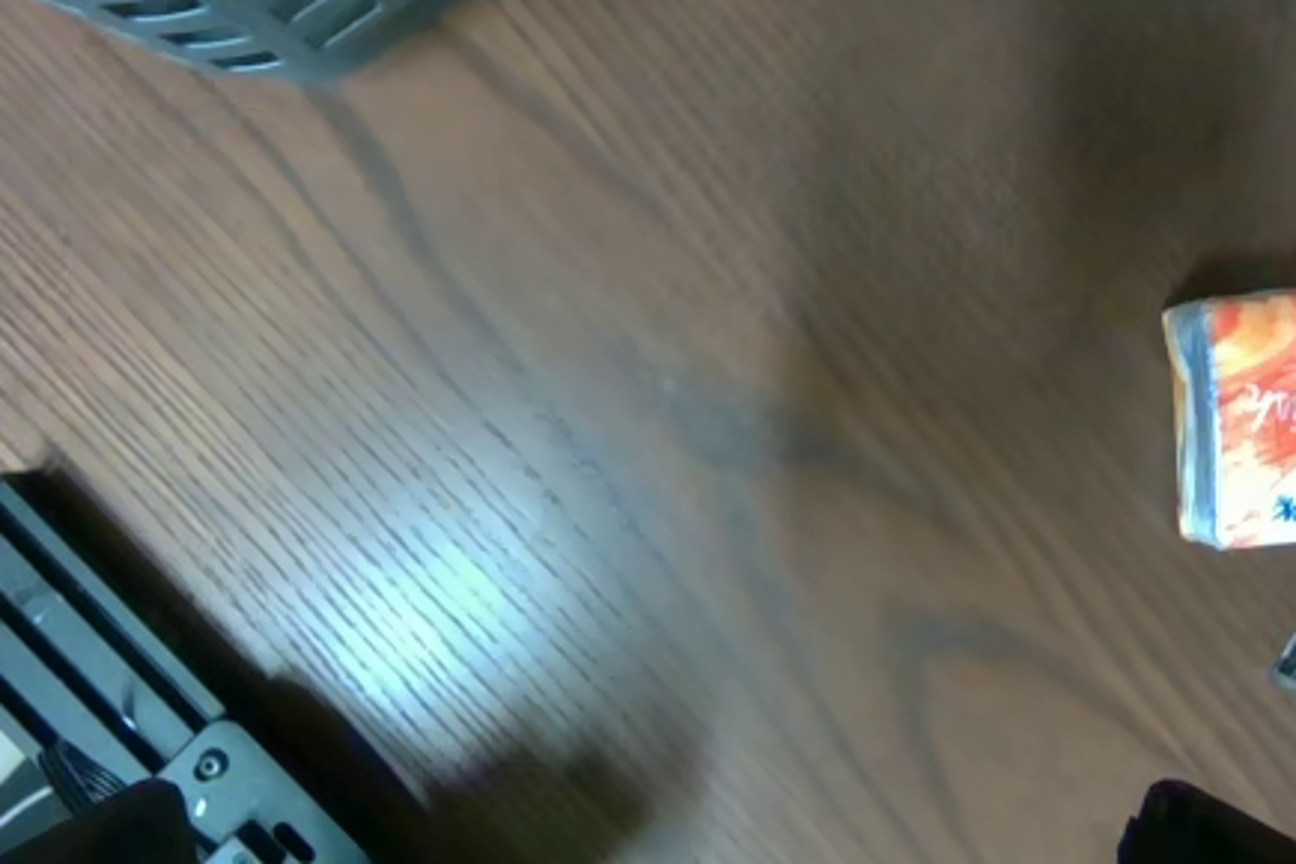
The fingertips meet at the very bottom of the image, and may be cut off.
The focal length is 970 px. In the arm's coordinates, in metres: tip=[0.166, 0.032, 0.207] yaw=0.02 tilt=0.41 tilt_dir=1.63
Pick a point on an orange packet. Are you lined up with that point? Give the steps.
Orange packet: at (1279, 409)
Going straight down, the gripper lands at: (655, 570)
Offset right in the picture ≈ 0.176 m
Offset up in the picture ≈ 0.053 m
Picture right, in the arm's axes = (cos(yaw), sin(yaw)) = (cos(0.02), sin(0.02)) = (1.000, 0.020)
Picture up, in the arm's axes = (-sin(yaw), cos(yaw)) = (-0.020, 1.000)
Move = offset right × picture right + offset up × picture up = 0.176 × (1.000, 0.020) + 0.053 × (-0.020, 1.000) = (0.175, 0.057) m
Target = tip + move = (0.166, 0.032) + (0.175, 0.057) = (0.341, 0.089) m
Length of the move = √(0.175² + 0.057²) = 0.184 m
Lined up (within 0.02 m)? 0.184 ≥ 0.02, so no
